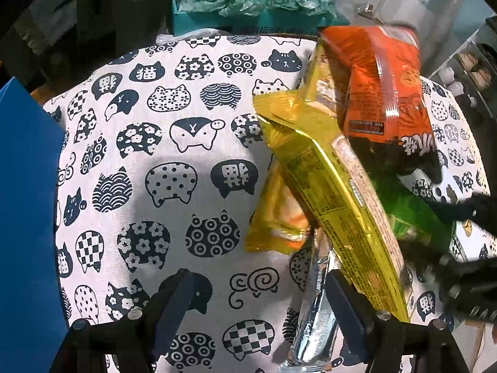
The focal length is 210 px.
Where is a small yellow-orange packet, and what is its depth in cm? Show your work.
Location: (276, 220)
Endpoints: (257, 204), (308, 223)
Apparent size = √((308 - 257)² + (223 - 204)²) = 54 px
Actual size ≈ 3.8 cm
Distance = focal length · actual size / apparent size = 210 · 3.8 / 54 = 14.8 cm
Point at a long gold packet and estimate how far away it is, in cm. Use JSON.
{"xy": [339, 189], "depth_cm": 10.7}
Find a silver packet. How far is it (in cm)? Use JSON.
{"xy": [314, 324], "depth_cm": 13.1}
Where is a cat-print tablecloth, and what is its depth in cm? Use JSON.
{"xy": [156, 155], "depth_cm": 15.6}
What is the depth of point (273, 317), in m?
0.156
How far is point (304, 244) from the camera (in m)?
0.161
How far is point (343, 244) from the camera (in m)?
0.125
